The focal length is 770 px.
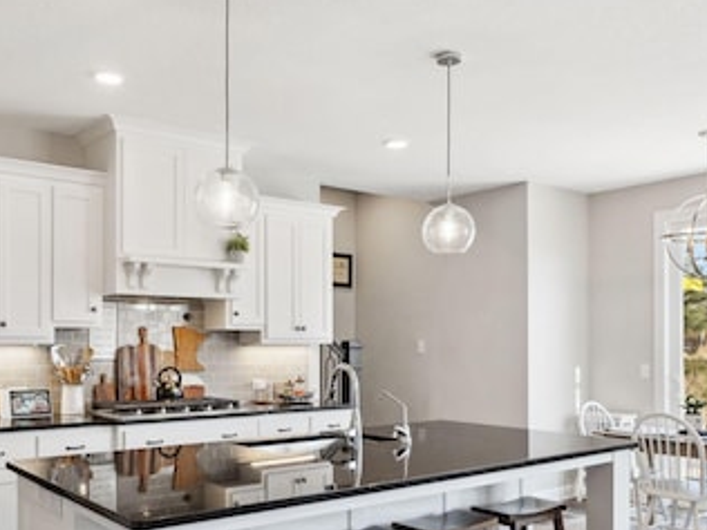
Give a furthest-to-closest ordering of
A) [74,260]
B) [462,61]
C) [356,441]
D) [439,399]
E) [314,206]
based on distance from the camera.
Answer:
[439,399]
[314,206]
[74,260]
[462,61]
[356,441]

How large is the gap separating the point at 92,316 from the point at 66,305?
7.1 inches

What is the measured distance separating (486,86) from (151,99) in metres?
1.80

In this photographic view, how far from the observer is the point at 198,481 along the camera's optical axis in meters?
2.39

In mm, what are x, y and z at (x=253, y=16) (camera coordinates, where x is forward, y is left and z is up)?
(3249, 414, 1003)

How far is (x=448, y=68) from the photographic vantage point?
3.88 metres

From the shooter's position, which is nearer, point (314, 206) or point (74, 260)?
point (74, 260)

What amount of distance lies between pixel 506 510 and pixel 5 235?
3090mm

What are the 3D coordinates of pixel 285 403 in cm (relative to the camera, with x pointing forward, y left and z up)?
(535, 49, -98)

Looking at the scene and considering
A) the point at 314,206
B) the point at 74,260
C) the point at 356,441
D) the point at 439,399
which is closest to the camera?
the point at 356,441

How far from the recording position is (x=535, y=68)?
153 inches

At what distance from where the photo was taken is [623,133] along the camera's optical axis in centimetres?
504

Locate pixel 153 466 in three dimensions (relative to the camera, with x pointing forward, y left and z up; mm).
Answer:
(2625, 706, -709)

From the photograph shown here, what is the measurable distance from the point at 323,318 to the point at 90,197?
6.29 feet

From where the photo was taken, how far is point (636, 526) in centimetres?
542

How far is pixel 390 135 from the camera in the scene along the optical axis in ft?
16.6

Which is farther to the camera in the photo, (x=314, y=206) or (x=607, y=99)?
(x=314, y=206)

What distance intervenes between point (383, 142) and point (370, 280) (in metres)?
2.71

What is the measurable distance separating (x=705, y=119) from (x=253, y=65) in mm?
2712

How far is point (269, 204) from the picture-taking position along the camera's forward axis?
17.9 feet

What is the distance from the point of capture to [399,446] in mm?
3141

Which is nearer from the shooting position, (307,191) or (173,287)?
(173,287)

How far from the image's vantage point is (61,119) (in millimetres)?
4615
